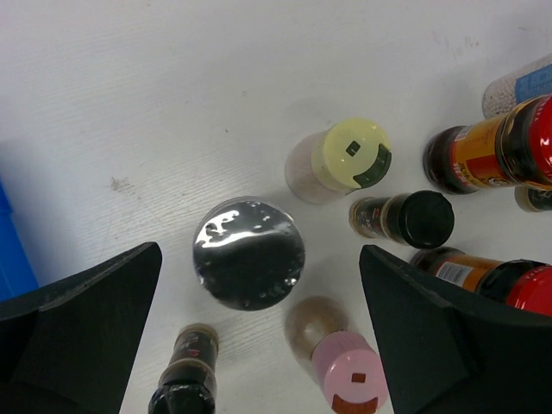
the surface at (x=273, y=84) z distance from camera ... 0.32 metres
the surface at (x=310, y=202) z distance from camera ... 0.31 metres
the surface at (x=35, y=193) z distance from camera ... 0.29 metres
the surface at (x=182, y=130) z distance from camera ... 0.30 metres
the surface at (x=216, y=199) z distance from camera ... 0.31 metres
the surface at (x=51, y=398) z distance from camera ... 0.08 metres
